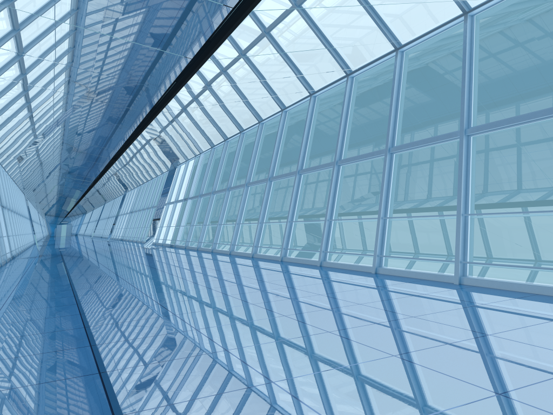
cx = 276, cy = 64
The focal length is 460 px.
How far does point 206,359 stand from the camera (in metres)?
3.65

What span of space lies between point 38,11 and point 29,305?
14.4ft

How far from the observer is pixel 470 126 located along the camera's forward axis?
760 cm

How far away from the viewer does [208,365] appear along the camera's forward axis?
3.51 metres

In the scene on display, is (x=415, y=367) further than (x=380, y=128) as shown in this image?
No

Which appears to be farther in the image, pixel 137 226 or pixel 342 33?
pixel 137 226

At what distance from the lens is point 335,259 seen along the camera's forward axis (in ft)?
120

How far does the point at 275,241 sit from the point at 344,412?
31.8m

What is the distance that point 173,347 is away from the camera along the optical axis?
4059mm

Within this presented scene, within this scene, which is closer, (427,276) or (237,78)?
(427,276)

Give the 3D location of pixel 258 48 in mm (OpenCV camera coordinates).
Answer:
(-290, -265, 7568)

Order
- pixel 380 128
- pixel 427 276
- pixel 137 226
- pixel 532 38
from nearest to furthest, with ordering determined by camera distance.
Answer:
pixel 427 276 < pixel 137 226 < pixel 380 128 < pixel 532 38

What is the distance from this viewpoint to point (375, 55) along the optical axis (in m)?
10.3

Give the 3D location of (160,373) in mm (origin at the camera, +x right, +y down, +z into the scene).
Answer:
(-856, 2277, 3380)

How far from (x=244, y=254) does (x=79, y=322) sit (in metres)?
9.18

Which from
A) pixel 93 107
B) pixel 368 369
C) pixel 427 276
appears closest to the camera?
pixel 368 369

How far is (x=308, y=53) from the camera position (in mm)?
8632

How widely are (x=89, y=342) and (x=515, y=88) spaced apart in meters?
58.8

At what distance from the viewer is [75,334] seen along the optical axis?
15.8 ft

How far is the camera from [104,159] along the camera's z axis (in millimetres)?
18076

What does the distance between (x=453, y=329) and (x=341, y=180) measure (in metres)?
36.6

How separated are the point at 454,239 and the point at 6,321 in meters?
47.6

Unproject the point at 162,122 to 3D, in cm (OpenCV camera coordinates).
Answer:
(-307, 156, 1229)
